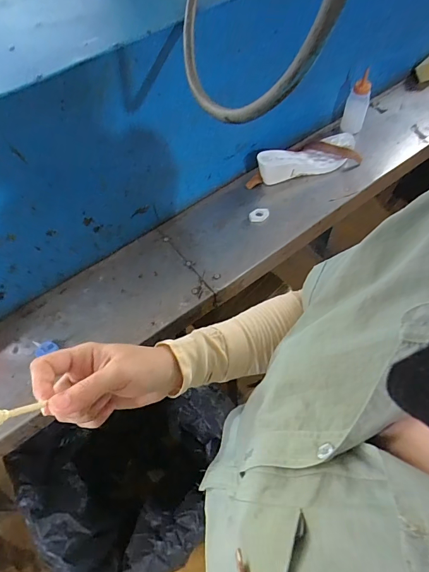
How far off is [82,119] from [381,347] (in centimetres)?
50.4

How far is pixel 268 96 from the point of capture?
0.332m

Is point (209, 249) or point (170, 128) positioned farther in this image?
point (209, 249)

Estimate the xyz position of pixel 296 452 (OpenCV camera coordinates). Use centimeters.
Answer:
(5.7, 11.7, 26.1)

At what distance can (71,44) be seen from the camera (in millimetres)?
492

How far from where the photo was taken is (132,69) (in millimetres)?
519

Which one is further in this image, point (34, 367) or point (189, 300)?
point (189, 300)

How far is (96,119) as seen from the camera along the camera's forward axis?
552 mm

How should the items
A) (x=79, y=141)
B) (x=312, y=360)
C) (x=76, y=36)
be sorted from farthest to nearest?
(x=79, y=141) → (x=76, y=36) → (x=312, y=360)

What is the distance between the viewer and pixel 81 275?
73.7 cm

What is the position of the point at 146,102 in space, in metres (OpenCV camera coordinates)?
(-0.106, -0.289, 0.584)

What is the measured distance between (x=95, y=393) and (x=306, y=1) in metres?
0.718

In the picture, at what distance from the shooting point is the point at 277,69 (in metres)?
0.757

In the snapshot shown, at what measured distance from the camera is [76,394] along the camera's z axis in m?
0.281

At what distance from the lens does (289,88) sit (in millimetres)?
316

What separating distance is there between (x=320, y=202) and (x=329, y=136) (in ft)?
0.636

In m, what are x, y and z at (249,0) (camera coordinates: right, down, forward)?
(0.054, -0.433, 0.563)

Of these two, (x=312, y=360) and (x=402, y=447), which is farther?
(x=312, y=360)

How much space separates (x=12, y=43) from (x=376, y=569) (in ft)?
2.219

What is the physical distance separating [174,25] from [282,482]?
0.562 meters

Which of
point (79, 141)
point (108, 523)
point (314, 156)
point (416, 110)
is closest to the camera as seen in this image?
point (79, 141)

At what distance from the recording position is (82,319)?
0.681 metres

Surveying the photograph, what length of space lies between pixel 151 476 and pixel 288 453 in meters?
1.077
